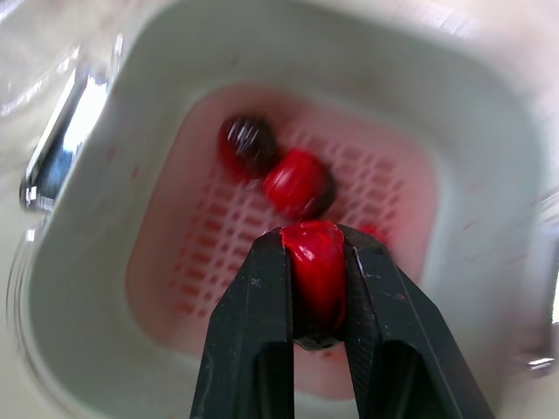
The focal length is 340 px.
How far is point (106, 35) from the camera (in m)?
0.176
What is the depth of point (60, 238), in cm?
12.0
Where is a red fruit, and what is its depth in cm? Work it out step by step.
Pixel: (300, 185)
Endpoints: (277, 165), (325, 210)
Span in the image = sqrt((325 - 277)^2 + (210 - 165)^2) = 66 px
Physical span ≈ 3.0 cm
Distance = focal length * physical span / span in the image = 340 * 3.0 / 66 = 15.5 cm
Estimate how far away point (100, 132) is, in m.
0.122
